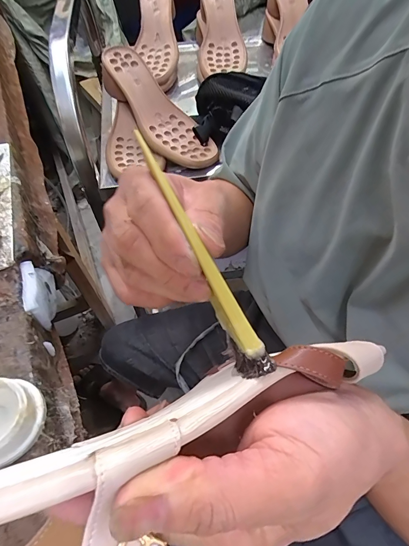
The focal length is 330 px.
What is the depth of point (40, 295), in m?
0.47
